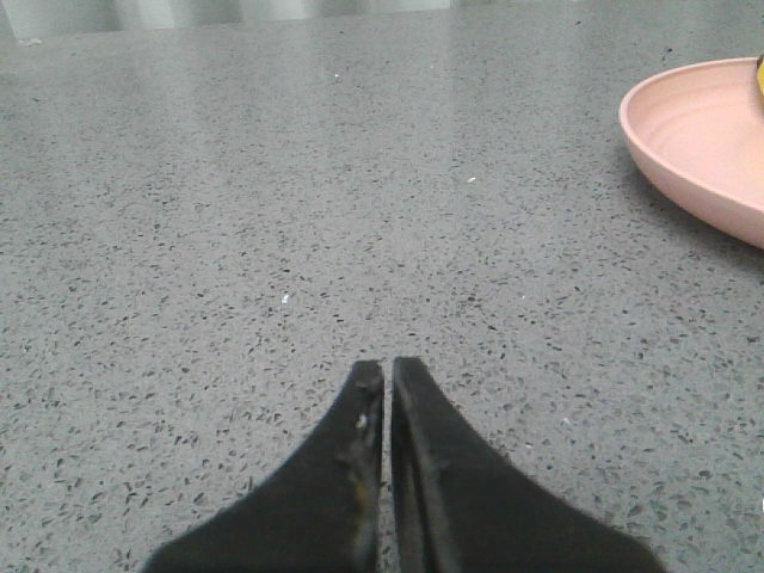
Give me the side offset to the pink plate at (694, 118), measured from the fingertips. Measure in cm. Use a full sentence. Measured left/right from the fingertips, the pink plate at (694, 118) sits 16.9cm to the right.
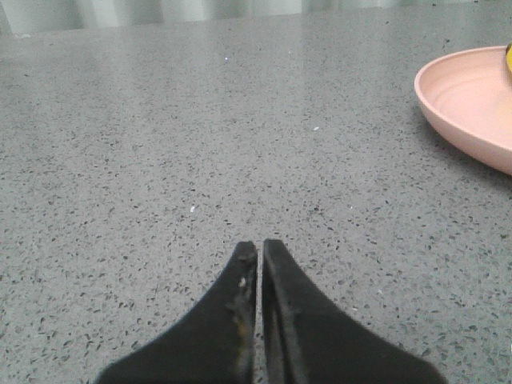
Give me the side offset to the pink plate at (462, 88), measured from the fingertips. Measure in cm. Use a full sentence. Measured left/right from the fingertips, the pink plate at (462, 88) sits 16.8cm to the right.
